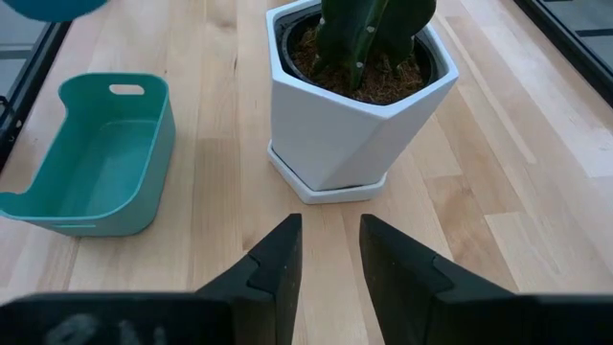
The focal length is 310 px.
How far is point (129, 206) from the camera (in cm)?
23.3
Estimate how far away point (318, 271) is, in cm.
26.8
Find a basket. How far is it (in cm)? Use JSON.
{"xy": [96, 164], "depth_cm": 31.2}
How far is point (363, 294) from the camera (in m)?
0.259
